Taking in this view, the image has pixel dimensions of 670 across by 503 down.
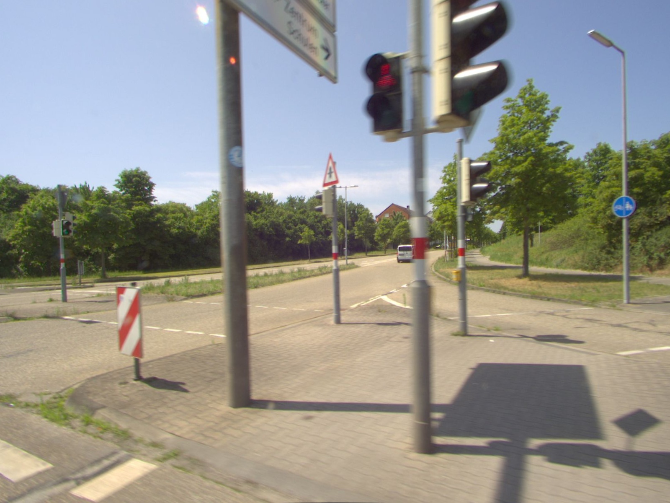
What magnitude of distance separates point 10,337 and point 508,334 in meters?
9.80

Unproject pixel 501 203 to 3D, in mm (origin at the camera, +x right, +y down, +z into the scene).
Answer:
(8310, -2326, 20724)

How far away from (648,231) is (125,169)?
46.3 m

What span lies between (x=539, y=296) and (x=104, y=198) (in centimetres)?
3081

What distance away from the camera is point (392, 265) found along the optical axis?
129ft

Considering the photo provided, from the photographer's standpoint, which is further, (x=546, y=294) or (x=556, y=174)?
(x=556, y=174)

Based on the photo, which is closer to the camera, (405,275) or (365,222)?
(405,275)

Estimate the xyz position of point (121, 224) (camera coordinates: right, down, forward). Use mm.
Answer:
(-16773, -1988, 32180)

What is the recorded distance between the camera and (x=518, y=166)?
730 inches

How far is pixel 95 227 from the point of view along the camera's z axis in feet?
105

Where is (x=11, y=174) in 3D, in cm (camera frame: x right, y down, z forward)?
(-3562, -816, 4513)

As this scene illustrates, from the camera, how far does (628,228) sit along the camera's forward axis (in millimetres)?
22015

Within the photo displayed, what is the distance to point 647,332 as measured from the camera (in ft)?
27.3

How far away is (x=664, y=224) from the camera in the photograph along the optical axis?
2332 cm

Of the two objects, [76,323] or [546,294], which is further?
[546,294]

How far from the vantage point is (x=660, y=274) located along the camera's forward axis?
19.6 metres

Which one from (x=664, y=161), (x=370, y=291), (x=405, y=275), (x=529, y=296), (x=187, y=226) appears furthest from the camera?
(x=187, y=226)

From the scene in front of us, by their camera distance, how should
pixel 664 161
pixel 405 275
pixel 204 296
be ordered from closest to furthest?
pixel 204 296 → pixel 664 161 → pixel 405 275

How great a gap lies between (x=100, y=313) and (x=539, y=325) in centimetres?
1152

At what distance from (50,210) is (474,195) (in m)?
42.5

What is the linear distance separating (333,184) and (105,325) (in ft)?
19.9

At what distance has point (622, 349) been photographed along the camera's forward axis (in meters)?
6.67

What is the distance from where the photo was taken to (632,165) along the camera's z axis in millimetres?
22697
